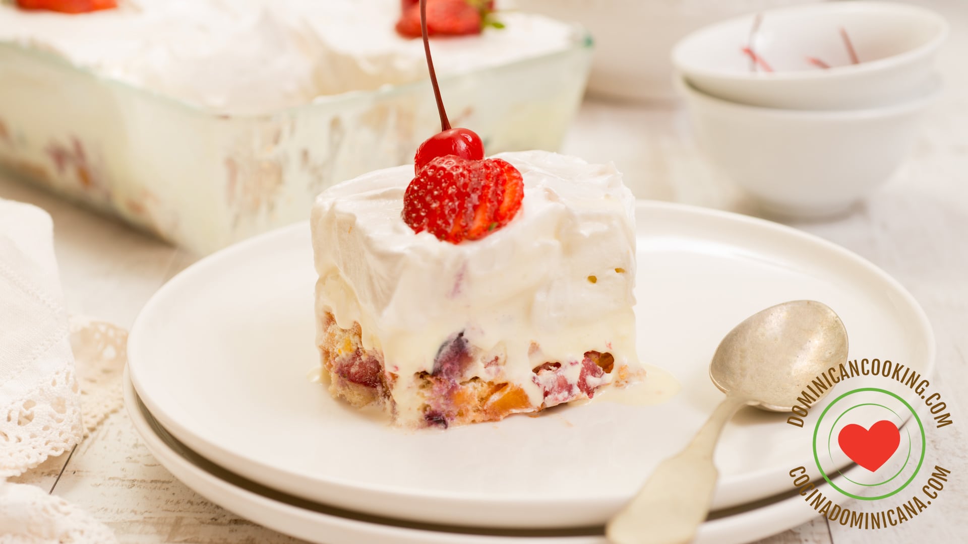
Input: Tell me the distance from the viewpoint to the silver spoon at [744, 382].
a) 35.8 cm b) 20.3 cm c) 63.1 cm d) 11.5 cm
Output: a
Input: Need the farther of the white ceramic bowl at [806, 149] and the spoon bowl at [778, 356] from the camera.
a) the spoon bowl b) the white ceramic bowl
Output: b
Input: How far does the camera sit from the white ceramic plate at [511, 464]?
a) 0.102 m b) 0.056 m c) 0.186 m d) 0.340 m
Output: d
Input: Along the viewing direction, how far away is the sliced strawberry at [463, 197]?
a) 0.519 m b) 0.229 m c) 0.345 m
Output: c
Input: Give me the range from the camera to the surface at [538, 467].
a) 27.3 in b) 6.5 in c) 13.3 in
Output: c
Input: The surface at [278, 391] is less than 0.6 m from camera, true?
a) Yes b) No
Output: a
